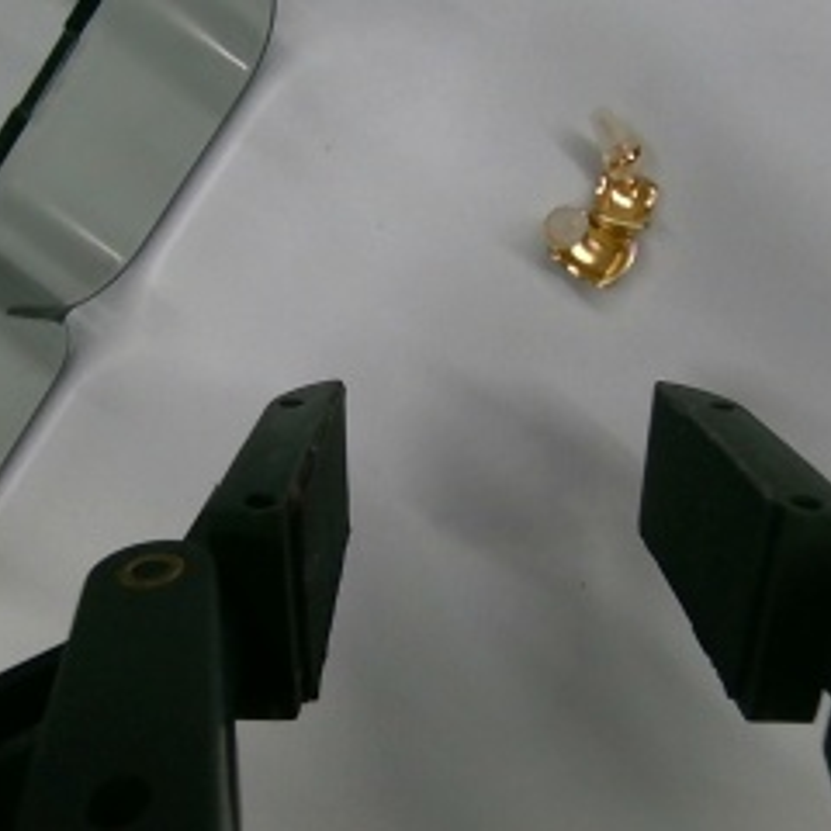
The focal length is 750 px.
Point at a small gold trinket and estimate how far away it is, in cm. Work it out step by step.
Location: (590, 233)
Edge pixels: (573, 276), (636, 141)
Size in pixels = √((636 - 573)² + (276 - 141)²) = 149 px
True size ≈ 2.3 cm
Depth = focal length · true size / size in pixels = 750 · 2.3 / 149 = 11.6 cm
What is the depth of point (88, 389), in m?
0.13
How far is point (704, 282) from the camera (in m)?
0.12
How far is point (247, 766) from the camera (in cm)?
13.5
